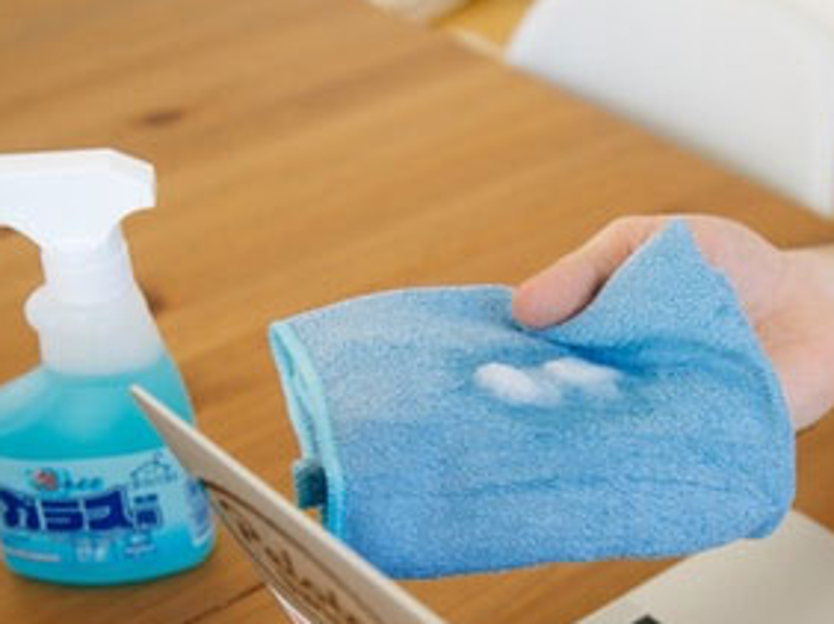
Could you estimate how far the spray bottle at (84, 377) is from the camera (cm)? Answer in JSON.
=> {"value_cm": 100.5}
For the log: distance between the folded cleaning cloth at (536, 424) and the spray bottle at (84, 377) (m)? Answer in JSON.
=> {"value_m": 0.190}
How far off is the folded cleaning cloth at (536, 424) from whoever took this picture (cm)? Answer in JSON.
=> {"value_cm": 92.8}
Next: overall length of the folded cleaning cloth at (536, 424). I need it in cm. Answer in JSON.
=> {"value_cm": 16.9}
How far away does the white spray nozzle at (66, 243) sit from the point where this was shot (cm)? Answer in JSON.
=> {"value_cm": 96.5}
